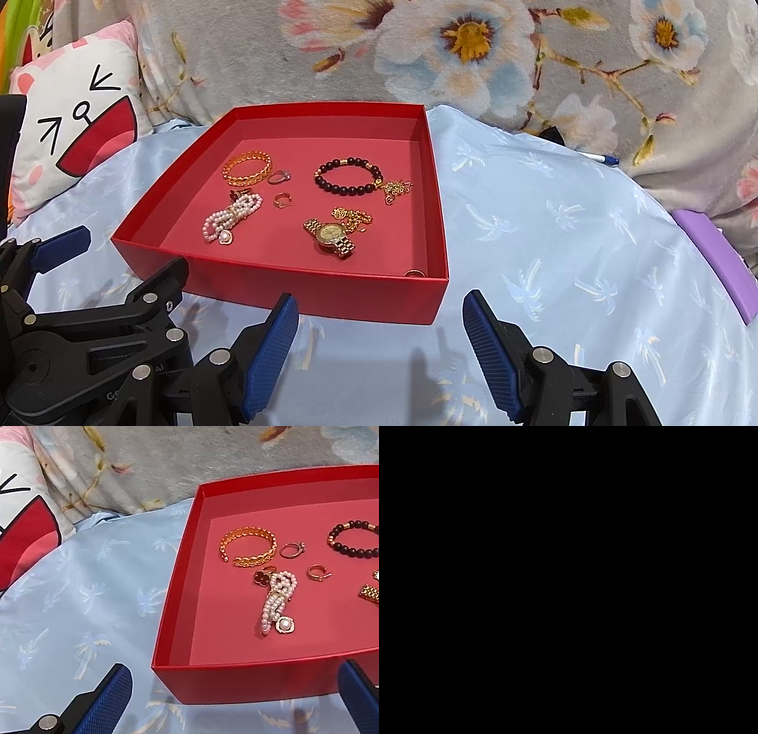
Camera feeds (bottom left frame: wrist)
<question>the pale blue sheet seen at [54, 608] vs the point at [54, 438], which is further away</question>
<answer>point at [54, 438]</answer>
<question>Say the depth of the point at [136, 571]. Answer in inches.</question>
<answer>12.2</answer>
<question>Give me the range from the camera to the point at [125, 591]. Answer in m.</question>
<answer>0.287</answer>
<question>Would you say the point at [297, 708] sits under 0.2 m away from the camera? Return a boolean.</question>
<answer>true</answer>
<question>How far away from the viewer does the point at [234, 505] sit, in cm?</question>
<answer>32.3</answer>
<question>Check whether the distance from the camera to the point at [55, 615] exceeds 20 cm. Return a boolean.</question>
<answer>true</answer>
